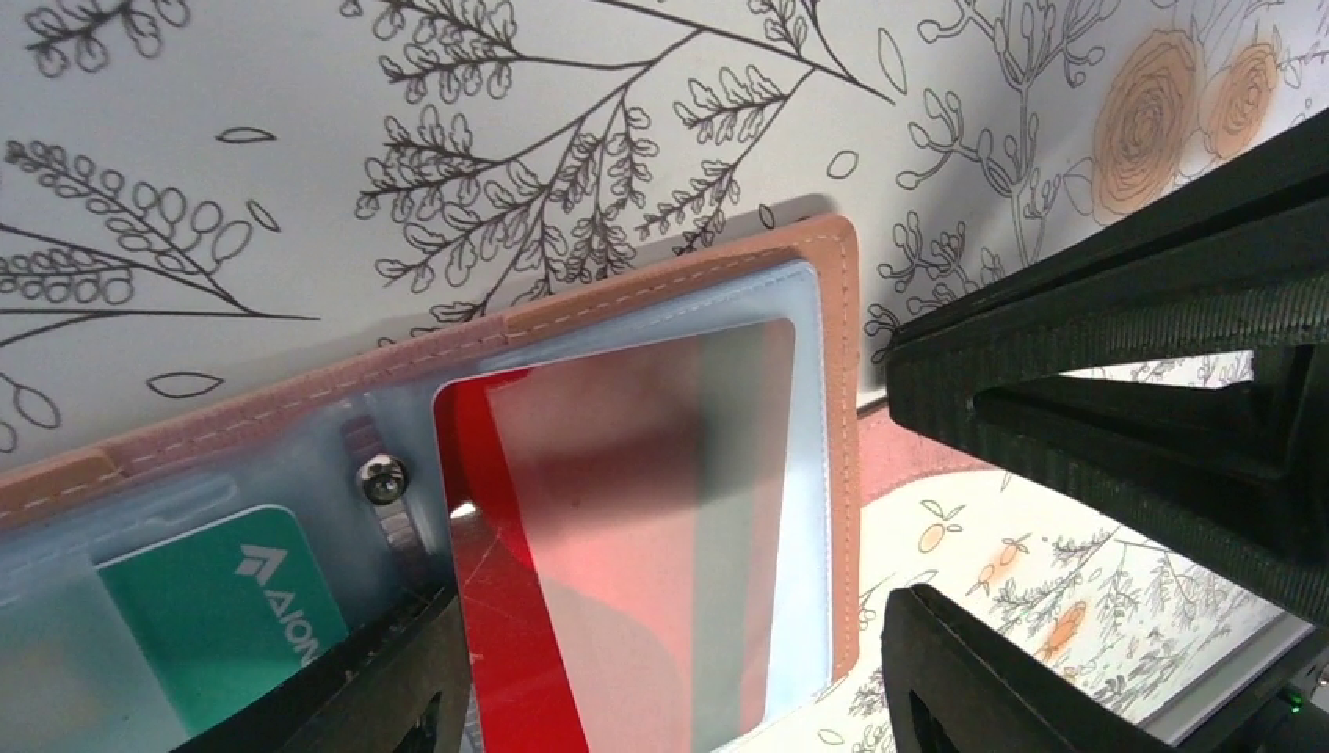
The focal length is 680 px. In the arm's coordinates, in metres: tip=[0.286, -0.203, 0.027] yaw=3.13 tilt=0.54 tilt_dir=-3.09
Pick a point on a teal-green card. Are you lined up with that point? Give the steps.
Teal-green card: at (220, 612)
Going straight down, the gripper lands at: (626, 555)
Error right in the picture: about -0.054 m
Error up in the picture: about 0.013 m, ignoring height (the point only appears below the landing spot because of the viewpoint)
Picture right, in the arm's axes = (cos(yaw), sin(yaw)) = (cos(3.13), sin(3.13)) = (-1.000, 0.012)
Picture up, in the arm's axes = (-sin(yaw), cos(yaw)) = (-0.012, -1.000)
Move = error right * picture right + error up * picture up = -0.054 * (-1.000, 0.012) + 0.013 * (-0.012, -1.000) = (0.054, -0.014) m
Target = tip + move = (0.286, -0.203) + (0.054, -0.014) = (0.340, -0.217) m
Distance to move = sqrt(0.054^2 + (-0.014)^2) = 0.056 m
Lined up (within 0.02 m)? 0.056 >= 0.02, so no
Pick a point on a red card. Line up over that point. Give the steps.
Red card: at (517, 628)
Going straight down, the gripper lands at: (626, 555)
Error right in the picture: about -0.019 m
Error up in the picture: about -0.006 m
Picture right, in the arm's axes = (cos(yaw), sin(yaw)) = (cos(3.13), sin(3.13)) = (-1.000, 0.012)
Picture up, in the arm's axes = (-sin(yaw), cos(yaw)) = (-0.012, -1.000)
Move = error right * picture right + error up * picture up = -0.019 * (-1.000, 0.012) + (-0.006) * (-0.012, -1.000) = (0.019, 0.006) m
Target = tip + move = (0.286, -0.203) + (0.019, 0.006) = (0.305, -0.197) m
Distance to move = sqrt(0.019^2 + 0.006^2) = 0.01992 m
Lined up already (within 0.02 m)? 0.01992 < 0.02, so yes
